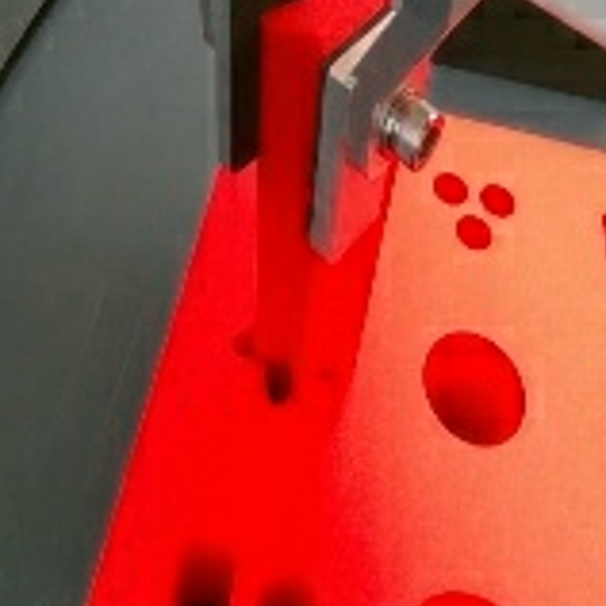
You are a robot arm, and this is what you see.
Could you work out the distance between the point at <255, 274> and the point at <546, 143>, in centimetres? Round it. 15 centimetres
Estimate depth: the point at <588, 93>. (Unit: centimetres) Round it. 38 centimetres
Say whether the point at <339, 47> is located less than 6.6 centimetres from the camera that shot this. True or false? false
